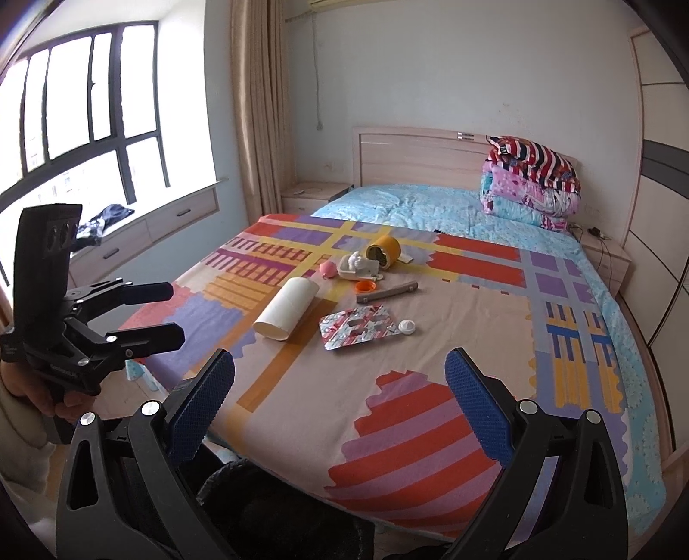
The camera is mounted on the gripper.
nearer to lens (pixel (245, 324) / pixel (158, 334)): Pixel (158, 334).
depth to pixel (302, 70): 69.5 inches.
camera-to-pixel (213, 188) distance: 62.2 inches.
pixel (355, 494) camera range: 7.1 inches.
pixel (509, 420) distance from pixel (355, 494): 7.7 inches.
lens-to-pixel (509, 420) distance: 2.4 inches.
